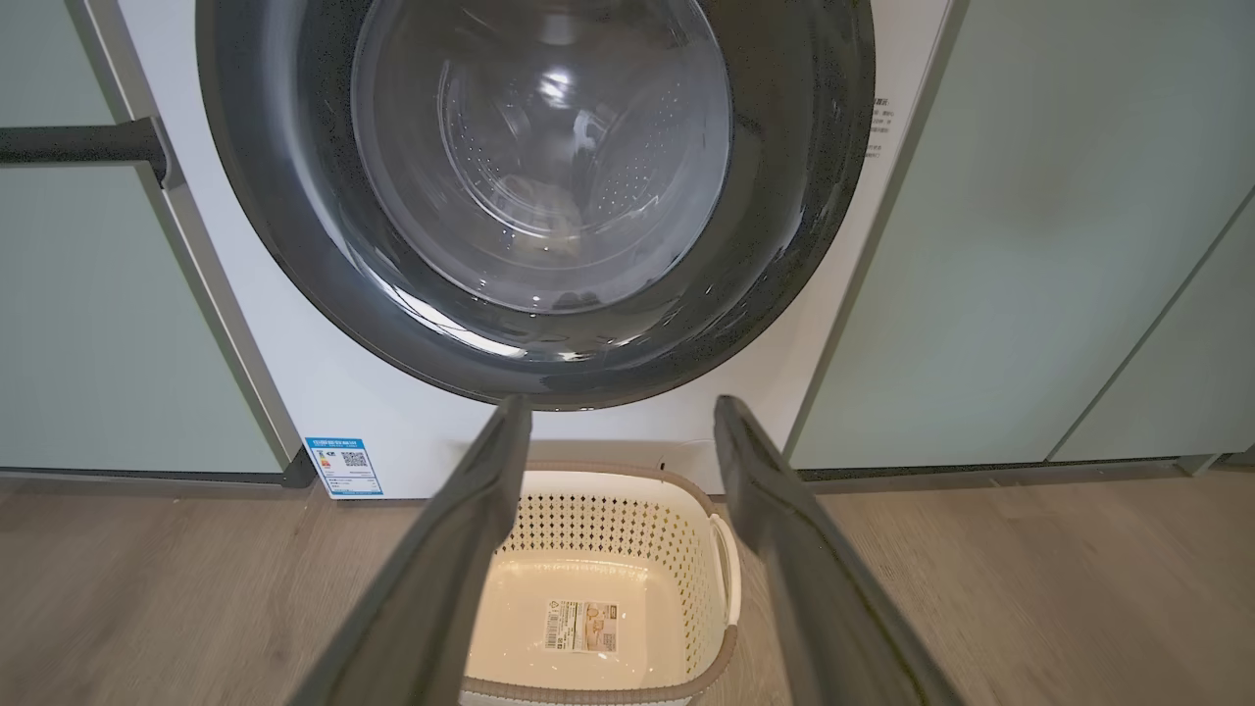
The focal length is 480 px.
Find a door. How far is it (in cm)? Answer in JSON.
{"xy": [295, 245], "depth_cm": 38.9}
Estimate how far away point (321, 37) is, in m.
0.326
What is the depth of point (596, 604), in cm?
56.6
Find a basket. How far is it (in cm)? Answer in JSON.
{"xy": [608, 529], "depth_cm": 59.6}
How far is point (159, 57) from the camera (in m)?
0.326
